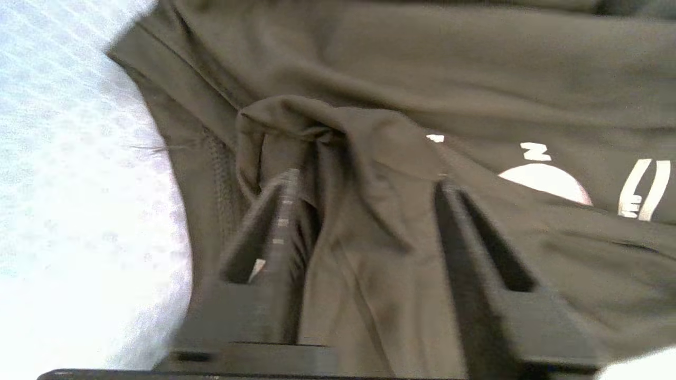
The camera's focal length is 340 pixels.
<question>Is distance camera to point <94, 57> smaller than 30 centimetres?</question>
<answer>yep</answer>
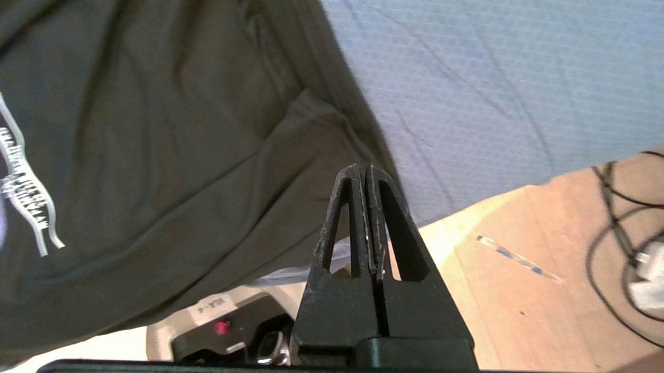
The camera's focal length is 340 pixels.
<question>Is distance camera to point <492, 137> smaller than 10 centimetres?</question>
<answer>nope</answer>
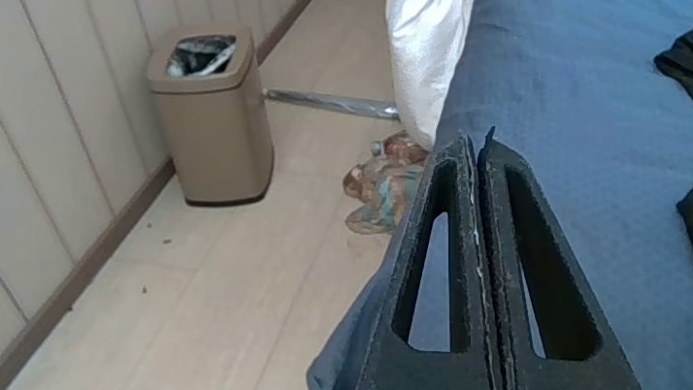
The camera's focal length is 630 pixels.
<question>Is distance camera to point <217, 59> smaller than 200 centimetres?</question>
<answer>yep</answer>
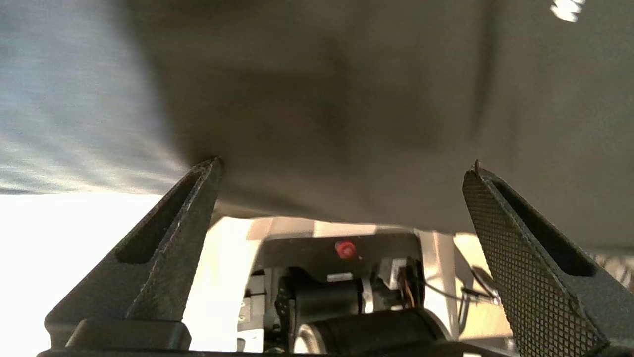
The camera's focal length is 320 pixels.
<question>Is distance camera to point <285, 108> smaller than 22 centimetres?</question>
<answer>yep</answer>
